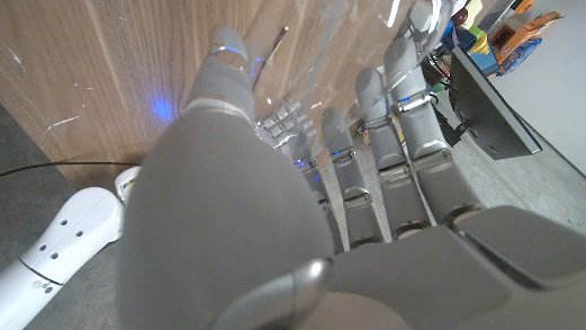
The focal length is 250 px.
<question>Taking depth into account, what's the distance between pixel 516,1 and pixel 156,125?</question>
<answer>~209.7 cm</answer>
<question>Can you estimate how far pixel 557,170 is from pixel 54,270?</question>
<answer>~244.9 cm</answer>
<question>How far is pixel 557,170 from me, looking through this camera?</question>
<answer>~162.5 cm</answer>
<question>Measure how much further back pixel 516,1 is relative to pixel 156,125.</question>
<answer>~110.4 cm</answer>
